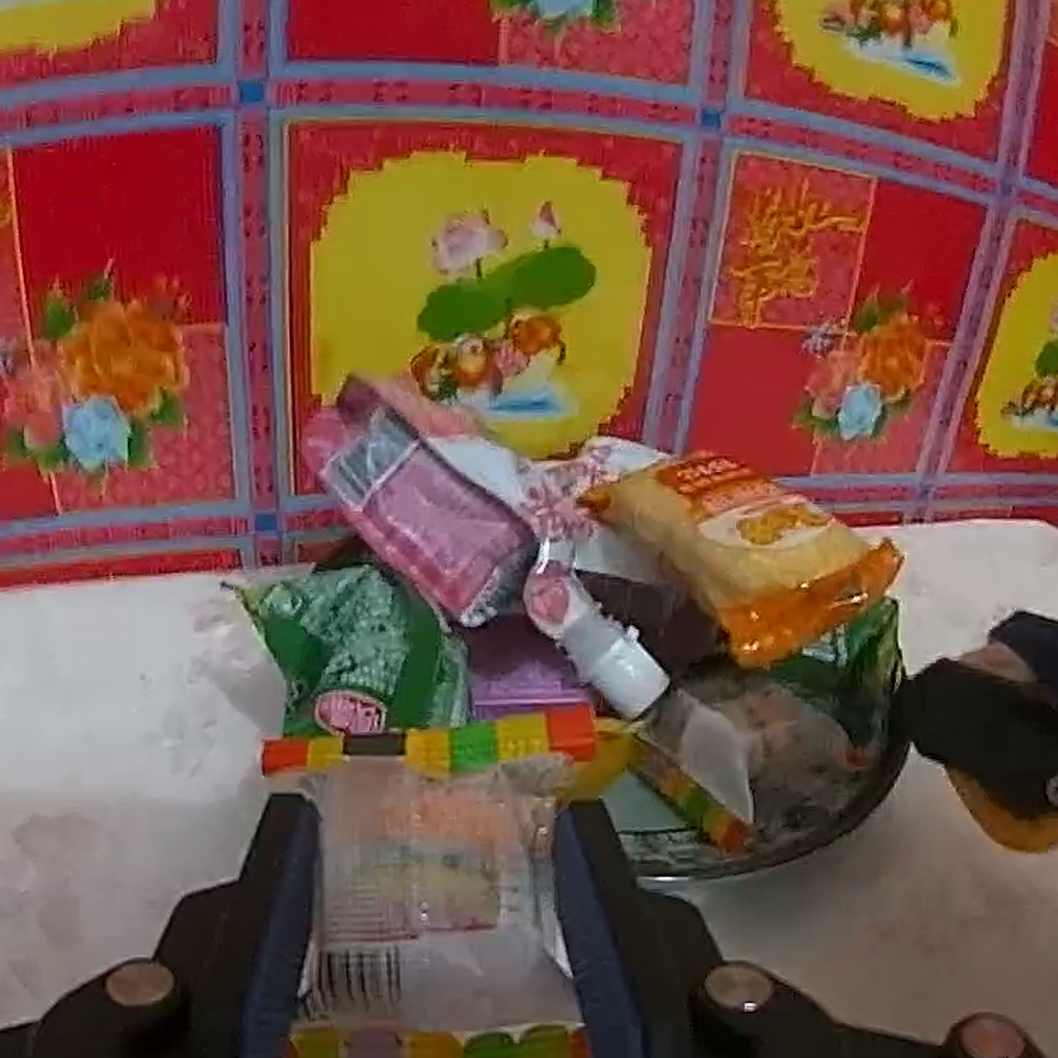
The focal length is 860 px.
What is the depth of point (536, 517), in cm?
18.5
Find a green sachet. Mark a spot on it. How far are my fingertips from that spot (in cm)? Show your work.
Where the fingertips would meet: pixel (426, 821), depth ≈ 13.1 cm
Green sachet: pixel (360, 661), depth ≈ 16.3 cm
Ahead = object depth − fingertip depth = 16.3 − 13.1 = 3.2 cm
Right of the fingertips ≈ -1.3 cm
Down from the fingertips ≈ -2.3 cm
Distance = √(ahead² + right² + down²) = √(3.2² + (-1.3)² + (-2.3)²) = 4.1 cm
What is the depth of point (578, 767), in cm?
12.2
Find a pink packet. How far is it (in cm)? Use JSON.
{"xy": [423, 520], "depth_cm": 18.4}
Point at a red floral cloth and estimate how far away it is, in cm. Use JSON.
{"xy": [465, 63], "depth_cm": 22.0}
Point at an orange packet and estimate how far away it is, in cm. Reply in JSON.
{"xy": [753, 541], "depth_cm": 18.6}
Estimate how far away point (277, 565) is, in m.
0.305
